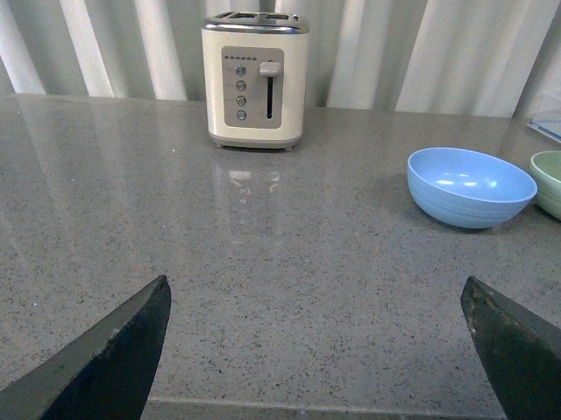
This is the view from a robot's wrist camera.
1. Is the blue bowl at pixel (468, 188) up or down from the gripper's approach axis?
Down.
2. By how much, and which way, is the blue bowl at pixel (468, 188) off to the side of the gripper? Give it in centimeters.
22.6 centimeters right.
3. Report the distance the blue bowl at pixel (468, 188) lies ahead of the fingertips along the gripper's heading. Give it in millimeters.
Roughly 313 millimeters.
